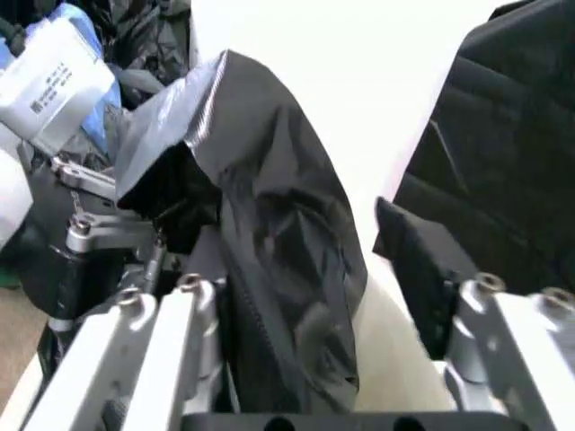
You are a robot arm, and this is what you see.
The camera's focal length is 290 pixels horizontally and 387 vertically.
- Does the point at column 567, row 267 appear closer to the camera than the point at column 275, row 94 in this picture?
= no
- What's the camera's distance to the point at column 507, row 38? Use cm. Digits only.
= 29.7
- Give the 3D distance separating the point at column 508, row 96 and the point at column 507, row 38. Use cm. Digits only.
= 4.6
